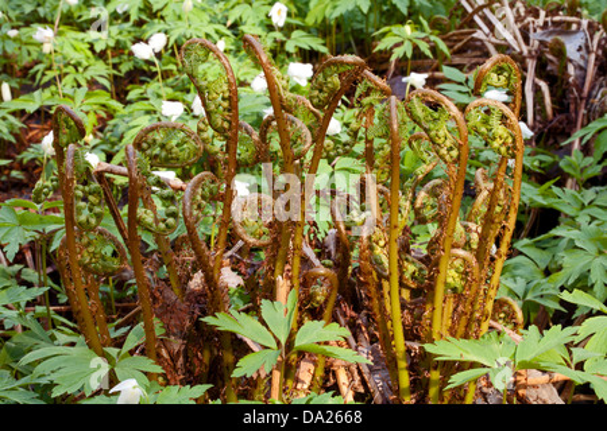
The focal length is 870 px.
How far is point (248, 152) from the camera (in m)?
0.733
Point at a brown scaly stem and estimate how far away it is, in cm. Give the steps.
Location: (314, 163)
Edge pixels: (287, 381), (344, 58)
Apparent span = √((344 − 287)² + (381 − 58)²) = 328 px
Actual span ≈ 26.2 cm
Distance = focal length × actual span / apparent span = 870 × 26.2 / 328 = 69.5 cm
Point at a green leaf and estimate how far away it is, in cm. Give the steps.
Location: (474, 349)
Edge pixels: (426, 349), (514, 348)
Apparent span = √((514 − 426)² + (349 − 348)²) = 88 px
Actual span ≈ 6.9 cm
Distance = focal length × actual span / apparent span = 870 × 6.9 / 88 = 68.2 cm
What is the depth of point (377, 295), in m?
0.762
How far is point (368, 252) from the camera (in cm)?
75.5
